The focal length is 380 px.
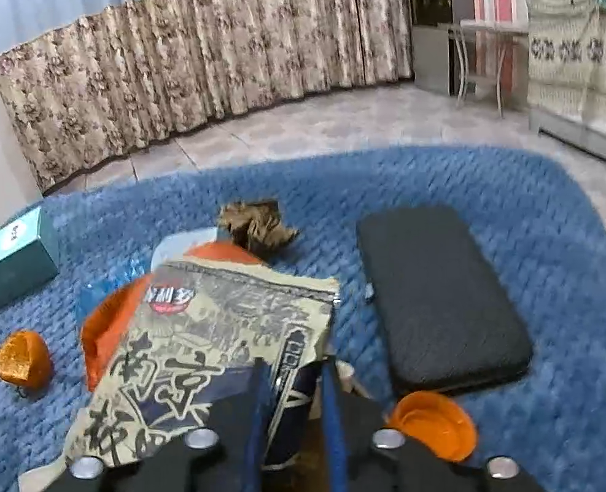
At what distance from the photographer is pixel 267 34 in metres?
2.178

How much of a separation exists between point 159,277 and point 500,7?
2772 millimetres

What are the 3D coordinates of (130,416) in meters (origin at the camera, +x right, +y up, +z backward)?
(-0.064, -0.062, -0.119)

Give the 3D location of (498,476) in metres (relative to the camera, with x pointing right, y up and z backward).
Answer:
(0.040, -0.046, -0.059)

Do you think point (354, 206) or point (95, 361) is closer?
point (95, 361)

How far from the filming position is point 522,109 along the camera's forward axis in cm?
201.3

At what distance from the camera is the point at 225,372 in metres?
0.123

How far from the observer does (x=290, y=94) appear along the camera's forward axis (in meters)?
2.475

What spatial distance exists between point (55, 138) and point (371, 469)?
7.862 feet

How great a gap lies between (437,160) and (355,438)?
31.5cm

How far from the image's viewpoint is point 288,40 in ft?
7.417

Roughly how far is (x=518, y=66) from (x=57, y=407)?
2.594 meters

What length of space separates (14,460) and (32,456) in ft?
0.057

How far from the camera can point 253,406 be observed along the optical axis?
89 millimetres

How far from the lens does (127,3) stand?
164.1 centimetres

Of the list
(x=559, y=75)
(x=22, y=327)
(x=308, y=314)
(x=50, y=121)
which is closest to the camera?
(x=308, y=314)

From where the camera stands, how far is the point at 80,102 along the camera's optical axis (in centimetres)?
181.7

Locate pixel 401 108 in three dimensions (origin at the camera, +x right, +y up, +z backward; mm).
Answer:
(612, 857, -2185)

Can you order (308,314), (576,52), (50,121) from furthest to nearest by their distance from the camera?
(50,121) → (576,52) → (308,314)

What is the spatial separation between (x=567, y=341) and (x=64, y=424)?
0.990 ft

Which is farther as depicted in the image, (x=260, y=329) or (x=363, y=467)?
(x=260, y=329)

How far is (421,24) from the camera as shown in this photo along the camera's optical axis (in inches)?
90.10

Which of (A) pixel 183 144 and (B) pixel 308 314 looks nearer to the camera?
(B) pixel 308 314
